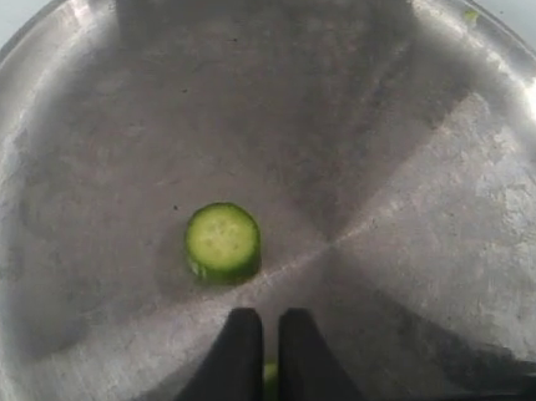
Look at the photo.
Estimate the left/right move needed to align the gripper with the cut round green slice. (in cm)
1.5 cm to the left
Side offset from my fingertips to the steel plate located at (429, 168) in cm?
6.6 cm to the right
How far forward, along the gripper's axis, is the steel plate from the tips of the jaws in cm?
13.9 cm
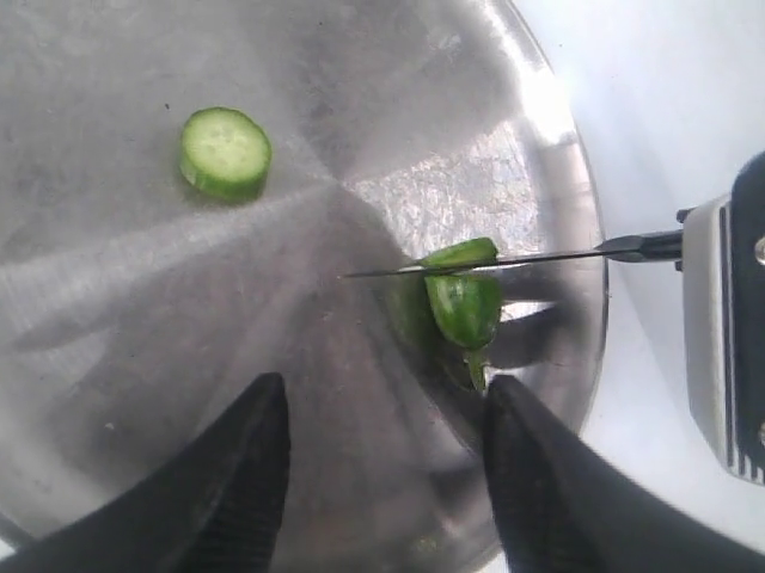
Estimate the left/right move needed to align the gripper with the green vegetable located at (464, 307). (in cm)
2.5 cm to the right
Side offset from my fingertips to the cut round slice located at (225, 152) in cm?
4.5 cm to the left
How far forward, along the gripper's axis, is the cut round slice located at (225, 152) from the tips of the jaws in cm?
6.3 cm
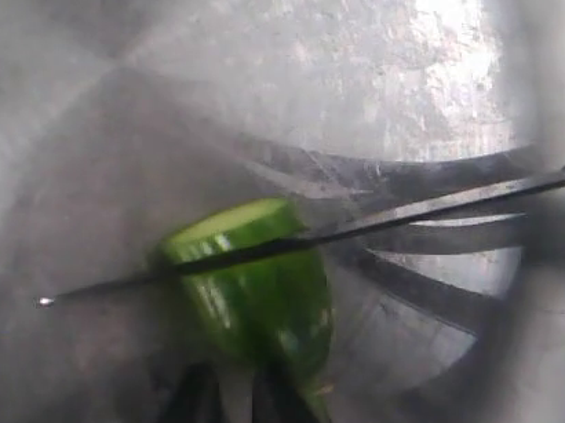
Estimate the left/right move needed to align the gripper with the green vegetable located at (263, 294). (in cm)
0.5 cm to the right
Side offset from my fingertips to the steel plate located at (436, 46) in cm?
5.1 cm to the right
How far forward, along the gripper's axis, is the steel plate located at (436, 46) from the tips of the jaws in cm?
7.7 cm
